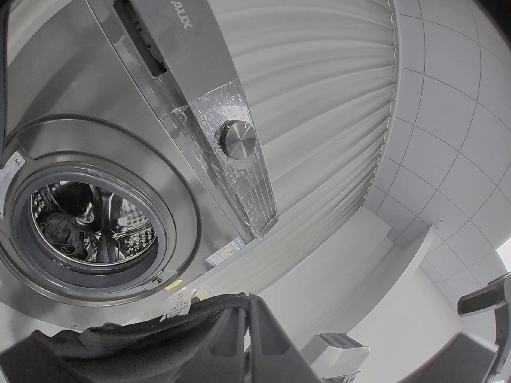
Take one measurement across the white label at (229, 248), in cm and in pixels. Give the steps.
Real span ≈ 11.4 cm
Endpoints: (208, 263), (242, 241)
Span in the image = sqrt((242 - 208)^2 + (263 - 241)^2) = 40 px
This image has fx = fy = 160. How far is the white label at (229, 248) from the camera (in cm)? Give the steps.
Distance from the camera = focal length * real span / span in the image = 160 * 11.4 / 40 = 45.6 cm
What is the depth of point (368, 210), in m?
2.517
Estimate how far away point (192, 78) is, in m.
0.142
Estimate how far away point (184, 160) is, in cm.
21.1
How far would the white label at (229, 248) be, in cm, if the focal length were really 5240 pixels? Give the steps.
Distance from the camera = focal length * real span / span in the image = 5240 * 11.4 / 40 = 1493.4 cm
